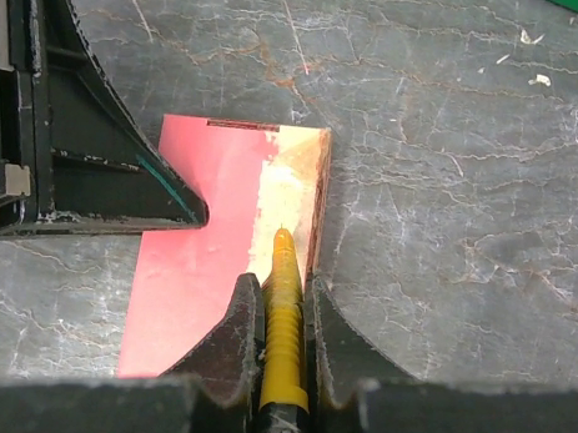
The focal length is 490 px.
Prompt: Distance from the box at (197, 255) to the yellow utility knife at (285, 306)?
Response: ~105 millimetres

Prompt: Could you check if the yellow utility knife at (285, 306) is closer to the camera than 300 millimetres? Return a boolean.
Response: True

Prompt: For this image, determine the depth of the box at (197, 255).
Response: ~222 millimetres

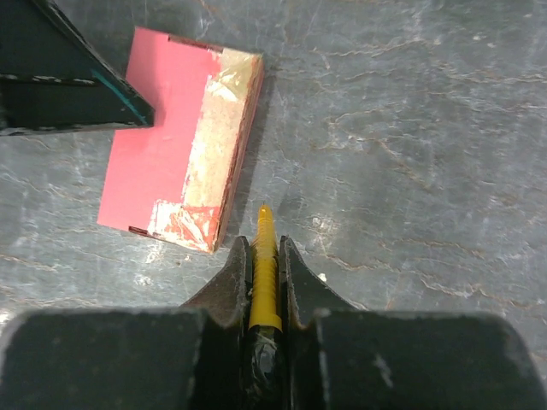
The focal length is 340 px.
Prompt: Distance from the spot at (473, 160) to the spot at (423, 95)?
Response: ~57 millimetres

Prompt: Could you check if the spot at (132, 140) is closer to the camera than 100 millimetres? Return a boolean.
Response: False

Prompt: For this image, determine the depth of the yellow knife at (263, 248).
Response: ~135 millimetres

